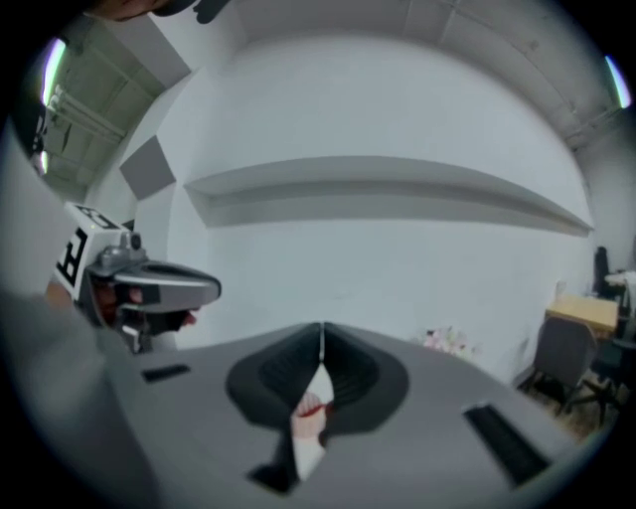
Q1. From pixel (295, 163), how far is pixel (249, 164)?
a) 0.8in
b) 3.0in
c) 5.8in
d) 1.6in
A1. c) 5.8in

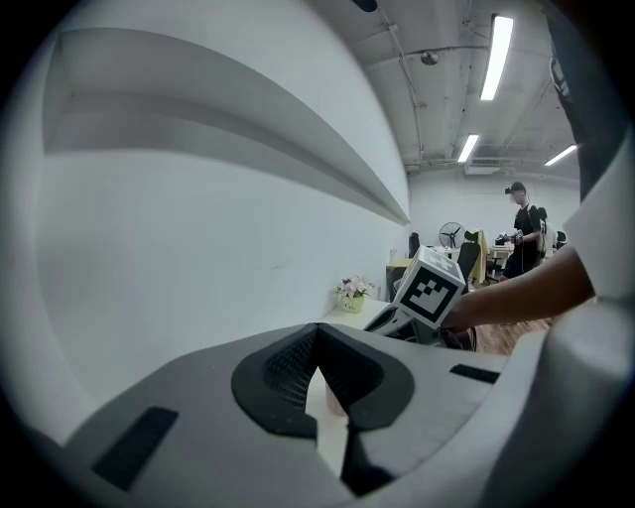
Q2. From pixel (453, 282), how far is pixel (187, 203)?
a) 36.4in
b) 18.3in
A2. b) 18.3in

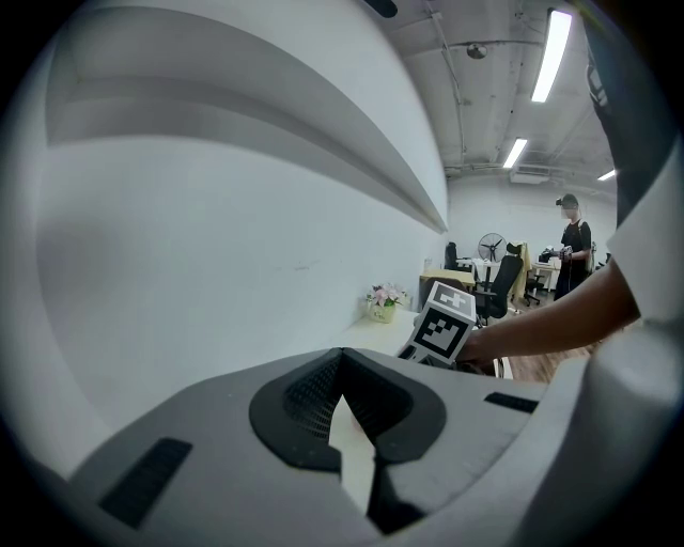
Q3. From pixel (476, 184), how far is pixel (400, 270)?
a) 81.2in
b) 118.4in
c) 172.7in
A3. c) 172.7in

